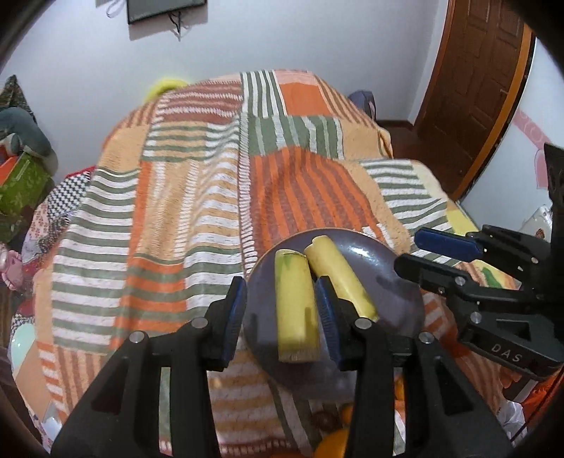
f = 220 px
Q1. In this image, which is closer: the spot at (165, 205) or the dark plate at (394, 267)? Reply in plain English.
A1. Comparing the spot at (165, 205) and the dark plate at (394, 267), the smaller distance from the camera belongs to the dark plate at (394, 267).

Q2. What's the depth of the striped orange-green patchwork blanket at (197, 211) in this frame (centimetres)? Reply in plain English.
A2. The camera is separated from the striped orange-green patchwork blanket at (197, 211) by 26.9 centimetres.

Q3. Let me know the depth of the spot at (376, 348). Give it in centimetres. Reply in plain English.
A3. The spot at (376, 348) appears at a camera distance of 6.1 centimetres.

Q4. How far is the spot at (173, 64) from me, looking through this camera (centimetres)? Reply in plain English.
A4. The spot at (173, 64) lies at roughly 78.4 centimetres from the camera.

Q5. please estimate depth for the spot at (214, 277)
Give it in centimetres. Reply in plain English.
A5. From the viewpoint of this photo, the spot at (214, 277) is 21.7 centimetres away.

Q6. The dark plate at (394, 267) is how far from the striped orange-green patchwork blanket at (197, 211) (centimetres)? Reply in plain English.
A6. The segment joining the striped orange-green patchwork blanket at (197, 211) and the dark plate at (394, 267) has a length of 23.7 centimetres.

